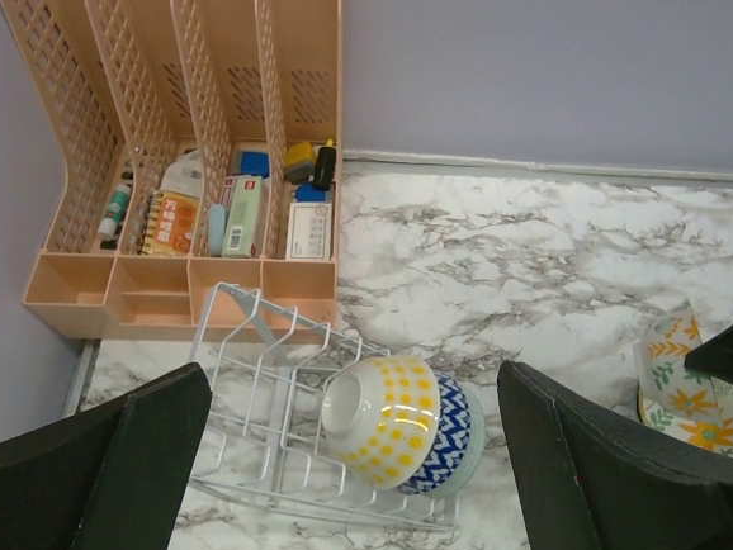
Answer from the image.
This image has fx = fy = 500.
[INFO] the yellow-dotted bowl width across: 9.5 cm
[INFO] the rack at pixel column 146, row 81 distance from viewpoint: 61.2 cm
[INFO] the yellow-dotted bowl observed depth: 38.7 cm
